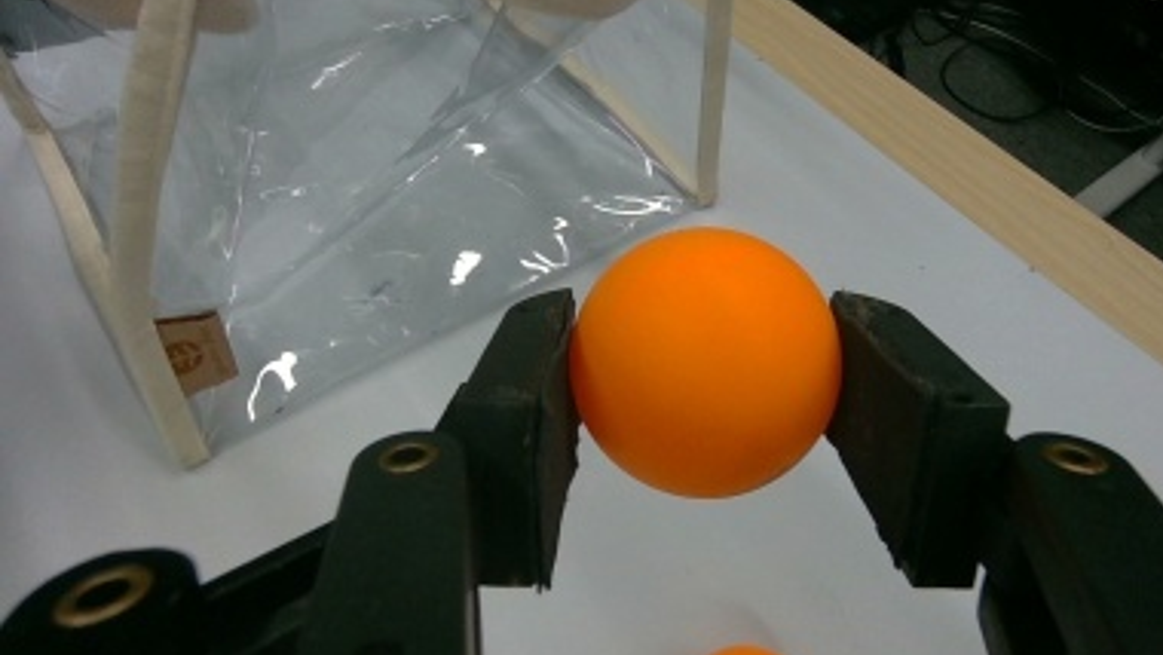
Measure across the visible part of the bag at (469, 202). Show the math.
True size ≈ 29.0 cm
Edges: (56, 202), (705, 202)
Apparent size = 705 - 56 = 649 px
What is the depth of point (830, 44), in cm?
46.8
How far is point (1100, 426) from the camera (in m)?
0.282
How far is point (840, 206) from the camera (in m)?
0.344
